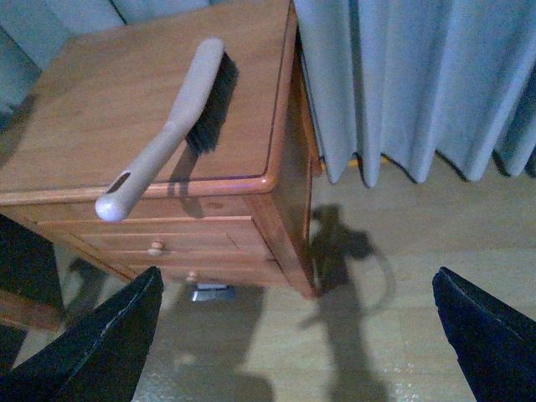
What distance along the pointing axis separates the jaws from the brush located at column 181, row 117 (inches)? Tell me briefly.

About 10.5 inches, forward only.

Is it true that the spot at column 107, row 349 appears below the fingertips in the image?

Yes.

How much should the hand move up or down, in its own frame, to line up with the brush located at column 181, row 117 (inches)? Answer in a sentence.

Go 1.0 inches down.

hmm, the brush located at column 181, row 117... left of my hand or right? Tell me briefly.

Left, that's it.

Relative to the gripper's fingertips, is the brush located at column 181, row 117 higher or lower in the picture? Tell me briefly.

In the picture, the brush located at column 181, row 117 appears higher than the gripper's fingertips.

